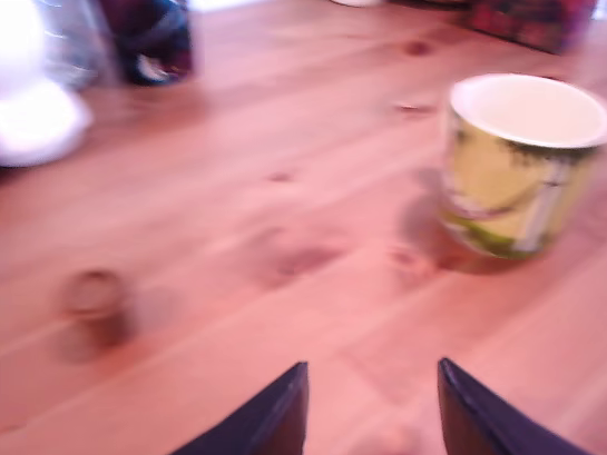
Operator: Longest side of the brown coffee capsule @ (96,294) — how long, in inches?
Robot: about 1.4 inches
